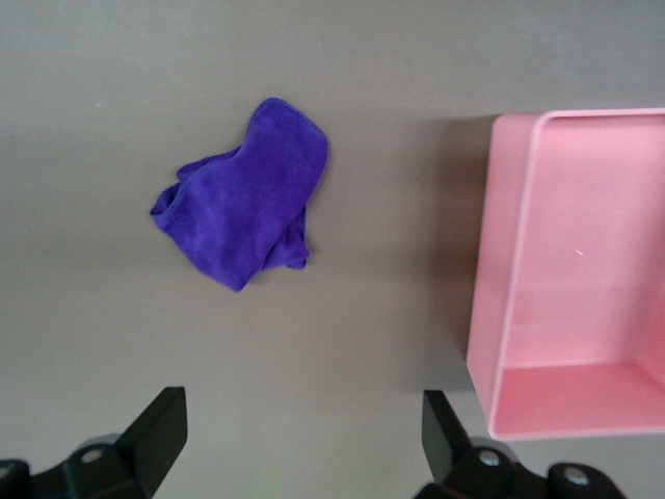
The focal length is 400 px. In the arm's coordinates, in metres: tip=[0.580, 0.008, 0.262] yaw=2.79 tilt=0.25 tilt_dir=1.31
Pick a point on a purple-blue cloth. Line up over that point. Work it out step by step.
Purple-blue cloth: pixel (244, 199)
Where the gripper would land: (315, 214)
Gap right in the picture ≈ -0.065 m
Gap up in the picture ≈ 0.026 m
Picture right, in the arm's axes = (cos(yaw), sin(yaw)) = (cos(2.79), sin(2.79)) = (-0.939, 0.344)
Picture up, in the arm's axes = (-sin(yaw), cos(yaw)) = (-0.344, -0.939)
Move = gap right * picture right + gap up * picture up = -0.065 * (-0.939, 0.344) + 0.026 * (-0.344, -0.939) = (0.052, -0.047) m
Goal = tip + move = (0.580, 0.008) + (0.052, -0.047) = (0.632, -0.039) m
Length of the move = sqrt(0.052^2 + (-0.047)^2) = 0.070 m
Lined up to begin with (within 0.02 m)? 0.070 >= 0.02, so no
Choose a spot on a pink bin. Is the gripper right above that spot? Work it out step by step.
Pink bin: pixel (572, 261)
Where the gripper would land: (315, 214)
Gap right in the picture ≈ 0.283 m
Gap up in the picture ≈ -0.058 m
Picture right, in the arm's axes = (cos(yaw), sin(yaw)) = (cos(2.79), sin(2.79)) = (-0.939, 0.344)
Picture up, in the arm's axes = (-sin(yaw), cos(yaw)) = (-0.344, -0.939)
Move = gap right * picture right + gap up * picture up = 0.283 * (-0.939, 0.344) + (-0.058) * (-0.344, -0.939) = (-0.246, 0.152) m
Goal = tip + move = (0.580, 0.008) + (-0.246, 0.152) = (0.334, 0.160) m
Length of the move = sqrt((-0.246)^2 + 0.152^2) = 0.289 m
Lined up (within 0.02 m)? 0.289 >= 0.02, so no
